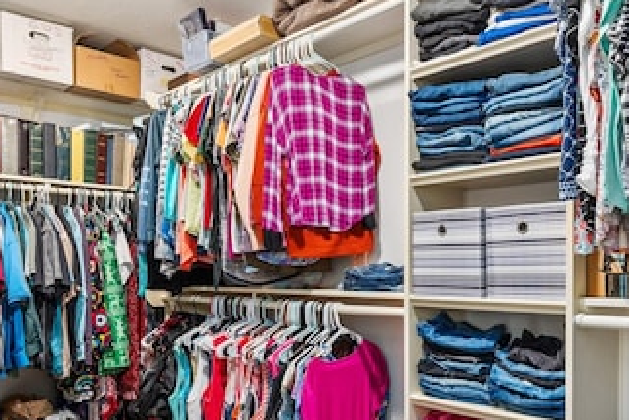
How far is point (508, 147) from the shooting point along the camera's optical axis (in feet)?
5.83

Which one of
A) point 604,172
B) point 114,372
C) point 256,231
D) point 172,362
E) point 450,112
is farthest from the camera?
point 114,372

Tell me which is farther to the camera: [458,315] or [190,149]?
[190,149]

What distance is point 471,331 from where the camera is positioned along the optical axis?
195 centimetres

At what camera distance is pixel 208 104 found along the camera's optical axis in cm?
272

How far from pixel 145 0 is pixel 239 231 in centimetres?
159

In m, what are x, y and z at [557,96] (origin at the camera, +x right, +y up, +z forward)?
(0.67, 0.31, 1.65)

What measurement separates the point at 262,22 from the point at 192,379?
1.54m

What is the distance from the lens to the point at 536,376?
162 centimetres

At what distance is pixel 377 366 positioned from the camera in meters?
2.36

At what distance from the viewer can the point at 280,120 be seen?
2.32 meters

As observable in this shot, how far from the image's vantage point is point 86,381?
354 cm

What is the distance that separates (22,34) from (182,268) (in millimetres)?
1620

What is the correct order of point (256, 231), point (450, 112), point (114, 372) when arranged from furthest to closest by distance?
point (114, 372), point (256, 231), point (450, 112)

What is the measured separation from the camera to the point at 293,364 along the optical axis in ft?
7.04

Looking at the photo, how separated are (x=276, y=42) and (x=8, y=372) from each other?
2059 mm

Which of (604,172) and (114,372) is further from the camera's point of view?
(114,372)

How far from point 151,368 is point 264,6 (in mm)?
1940

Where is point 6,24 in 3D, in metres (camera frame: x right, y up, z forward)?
(-1.53, 0.92, 3.57)

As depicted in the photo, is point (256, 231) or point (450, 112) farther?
point (256, 231)

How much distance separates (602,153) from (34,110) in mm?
3560

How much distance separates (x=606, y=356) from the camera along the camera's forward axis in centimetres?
164

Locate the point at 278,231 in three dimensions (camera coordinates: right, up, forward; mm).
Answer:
(-122, -86, 2289)
